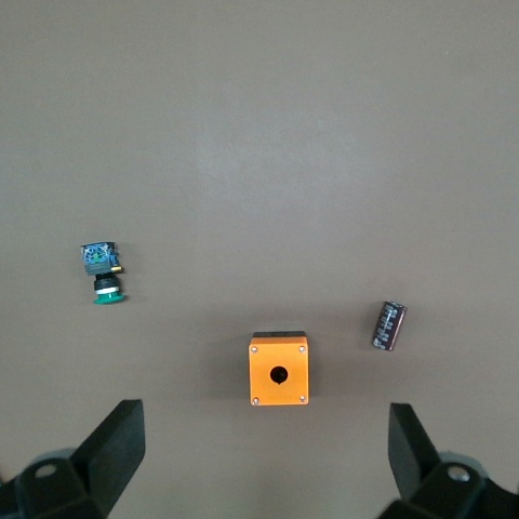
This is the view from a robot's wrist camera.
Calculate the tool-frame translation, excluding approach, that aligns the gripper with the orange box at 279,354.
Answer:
Left: 0.009 m, then down: 0.095 m.
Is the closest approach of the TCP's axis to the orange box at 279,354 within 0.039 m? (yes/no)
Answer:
No.
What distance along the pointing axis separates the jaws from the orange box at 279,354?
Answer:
~0.342 m.
